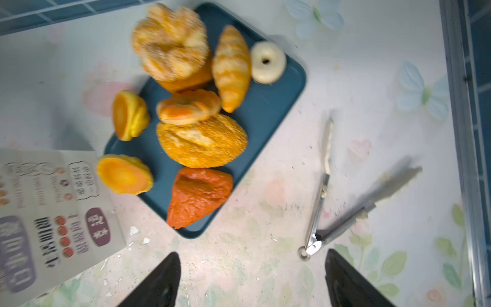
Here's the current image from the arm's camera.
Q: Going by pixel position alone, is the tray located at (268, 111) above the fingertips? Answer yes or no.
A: Yes.
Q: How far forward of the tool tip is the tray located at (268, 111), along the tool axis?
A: I'd say 277 mm.
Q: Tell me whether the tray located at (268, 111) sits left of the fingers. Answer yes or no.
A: no
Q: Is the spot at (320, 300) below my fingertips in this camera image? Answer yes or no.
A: Yes.
